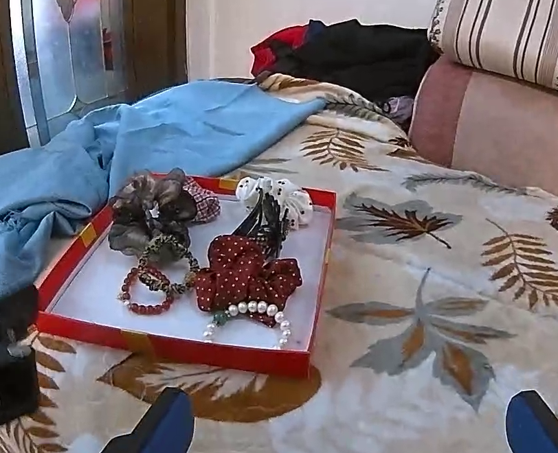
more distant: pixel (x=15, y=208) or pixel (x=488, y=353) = pixel (x=15, y=208)
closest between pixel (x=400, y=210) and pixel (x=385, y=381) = pixel (x=385, y=381)
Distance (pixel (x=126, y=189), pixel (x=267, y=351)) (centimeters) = 24
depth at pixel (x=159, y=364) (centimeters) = 32
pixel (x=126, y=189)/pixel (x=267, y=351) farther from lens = pixel (x=126, y=189)
